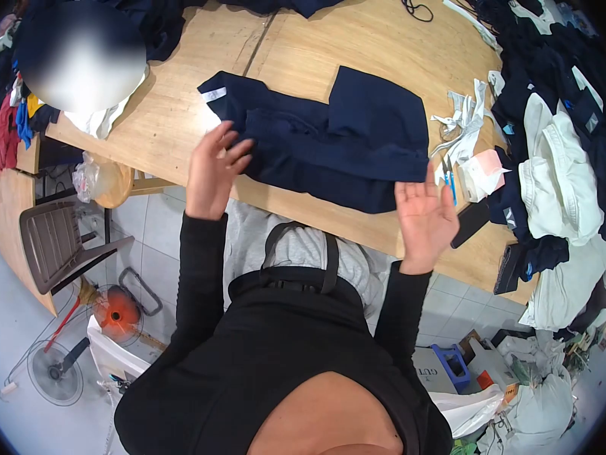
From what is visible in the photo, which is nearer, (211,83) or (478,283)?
(211,83)

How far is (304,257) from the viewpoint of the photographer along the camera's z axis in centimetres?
40.7

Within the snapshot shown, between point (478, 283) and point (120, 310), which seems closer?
point (478, 283)

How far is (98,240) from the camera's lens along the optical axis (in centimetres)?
142.3

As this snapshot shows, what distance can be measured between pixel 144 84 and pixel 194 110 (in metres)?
0.18

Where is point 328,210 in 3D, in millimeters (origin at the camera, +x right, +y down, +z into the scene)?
(53, -35, 474)

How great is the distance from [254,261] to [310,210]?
155 mm

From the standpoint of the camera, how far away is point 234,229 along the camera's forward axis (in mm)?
495

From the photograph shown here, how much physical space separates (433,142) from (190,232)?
513mm

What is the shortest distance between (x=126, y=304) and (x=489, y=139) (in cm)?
201.3

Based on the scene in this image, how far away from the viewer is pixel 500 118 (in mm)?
394

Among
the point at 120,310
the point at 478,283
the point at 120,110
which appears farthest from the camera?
the point at 120,310

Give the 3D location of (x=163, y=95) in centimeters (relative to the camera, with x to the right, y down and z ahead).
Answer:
(-30.8, -29.6, 38.9)

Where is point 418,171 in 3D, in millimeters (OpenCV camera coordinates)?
(194, -93, 349)

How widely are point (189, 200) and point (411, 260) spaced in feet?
1.16

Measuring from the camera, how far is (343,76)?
38.1 centimetres

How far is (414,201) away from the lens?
372 millimetres

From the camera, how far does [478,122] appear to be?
0.40 m

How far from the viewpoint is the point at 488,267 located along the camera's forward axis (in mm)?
526

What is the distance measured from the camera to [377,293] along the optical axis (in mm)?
497

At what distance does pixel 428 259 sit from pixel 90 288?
2617 millimetres

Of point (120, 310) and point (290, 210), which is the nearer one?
point (290, 210)

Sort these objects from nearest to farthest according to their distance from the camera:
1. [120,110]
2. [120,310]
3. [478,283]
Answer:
[120,110], [478,283], [120,310]
